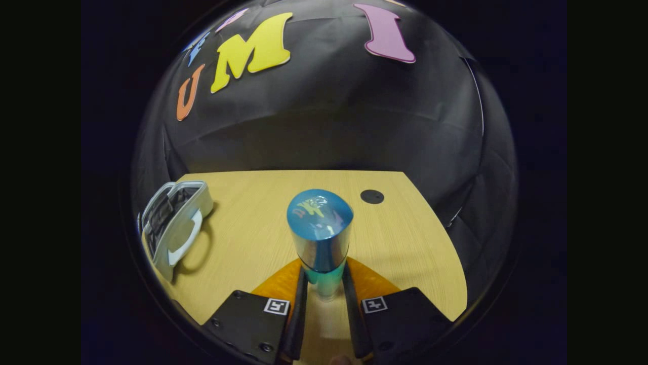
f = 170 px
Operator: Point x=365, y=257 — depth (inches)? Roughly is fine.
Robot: 10 in.
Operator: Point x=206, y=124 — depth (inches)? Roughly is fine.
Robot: 19 in.
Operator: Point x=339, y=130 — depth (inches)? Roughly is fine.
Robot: 19 in.
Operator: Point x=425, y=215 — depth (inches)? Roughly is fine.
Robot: 13 in.
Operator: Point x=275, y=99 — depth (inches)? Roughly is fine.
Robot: 17 in.
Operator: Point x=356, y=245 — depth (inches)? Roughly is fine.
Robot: 11 in.
